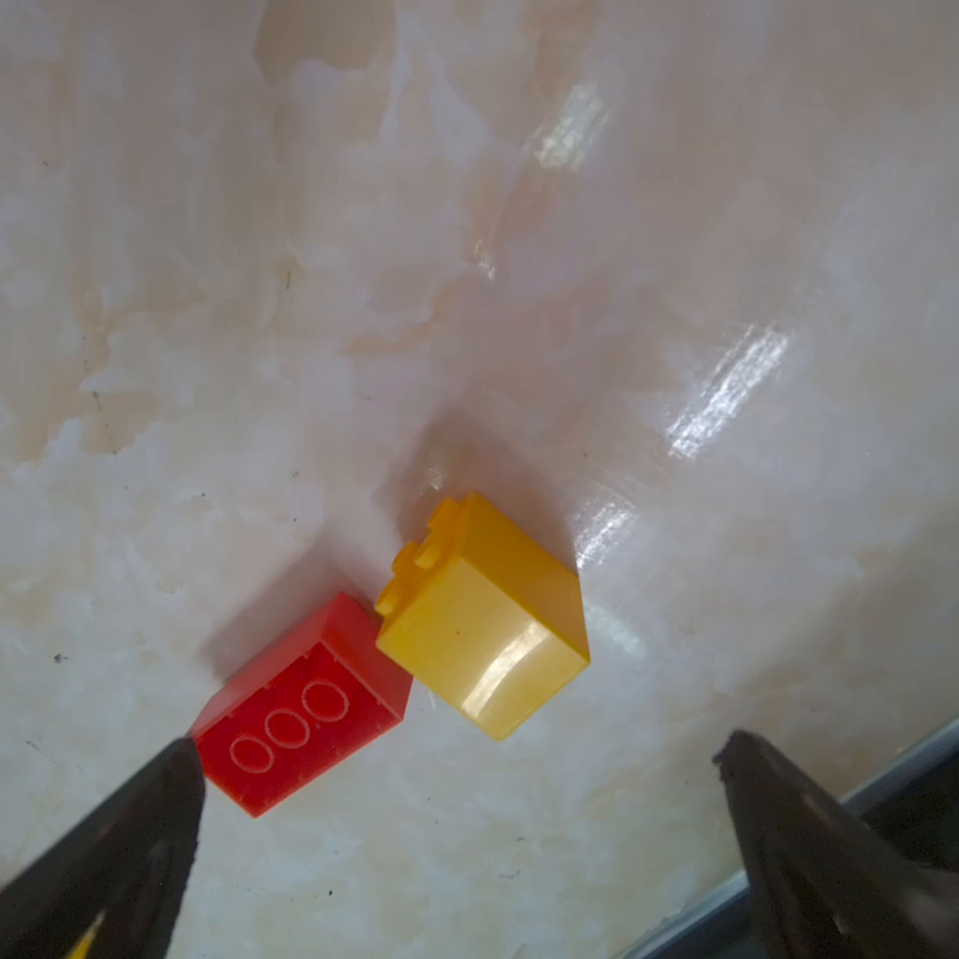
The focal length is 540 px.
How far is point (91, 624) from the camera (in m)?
0.17
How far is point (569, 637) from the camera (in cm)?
12.1
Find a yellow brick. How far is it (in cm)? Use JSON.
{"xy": [484, 615], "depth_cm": 11.8}
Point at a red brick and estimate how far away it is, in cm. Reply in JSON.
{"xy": [304, 716], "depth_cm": 14.8}
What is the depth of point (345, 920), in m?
0.21
